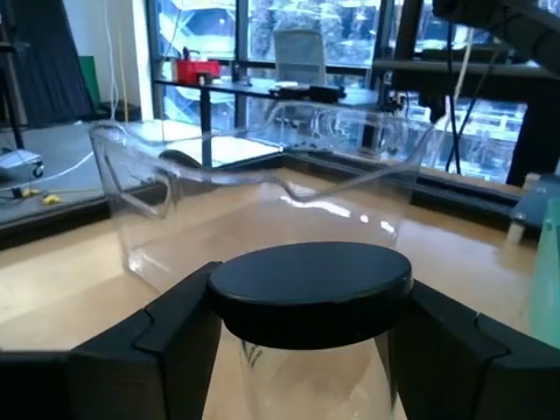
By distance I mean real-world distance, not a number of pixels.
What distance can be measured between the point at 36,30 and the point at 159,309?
16.910 feet

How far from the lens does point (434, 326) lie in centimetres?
7.2

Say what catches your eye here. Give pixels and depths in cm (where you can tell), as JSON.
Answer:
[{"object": "black-capped hourglass", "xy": [310, 278], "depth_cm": 8.4}, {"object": "clear tray", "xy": [153, 200]}]

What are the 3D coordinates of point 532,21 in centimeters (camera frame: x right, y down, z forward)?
(26.0, -19.4, 40.2)

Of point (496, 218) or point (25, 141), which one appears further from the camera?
point (25, 141)

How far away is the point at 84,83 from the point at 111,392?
544.9 centimetres

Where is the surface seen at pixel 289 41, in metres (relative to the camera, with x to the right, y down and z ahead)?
(0.069, -1.239, 2.787)

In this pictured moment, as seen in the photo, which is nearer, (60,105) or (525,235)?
(525,235)

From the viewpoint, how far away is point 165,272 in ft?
0.86

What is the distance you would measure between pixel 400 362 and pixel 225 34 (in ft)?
14.41

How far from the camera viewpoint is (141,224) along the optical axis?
0.25m

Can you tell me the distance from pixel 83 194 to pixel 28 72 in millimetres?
2450

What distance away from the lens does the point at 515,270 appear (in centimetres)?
32.8

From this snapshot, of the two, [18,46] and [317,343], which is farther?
[18,46]

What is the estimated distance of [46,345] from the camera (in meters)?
0.21

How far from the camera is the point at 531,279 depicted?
0.31 meters

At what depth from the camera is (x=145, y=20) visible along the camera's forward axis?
4605 mm

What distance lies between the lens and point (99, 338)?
0.06 m
